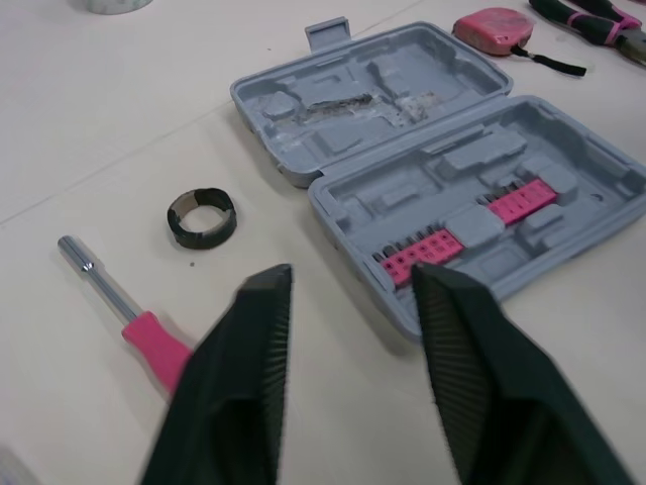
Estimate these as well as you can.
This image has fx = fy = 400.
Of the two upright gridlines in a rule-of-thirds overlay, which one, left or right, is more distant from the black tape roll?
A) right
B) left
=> A
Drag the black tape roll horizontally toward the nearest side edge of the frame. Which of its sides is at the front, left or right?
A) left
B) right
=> A
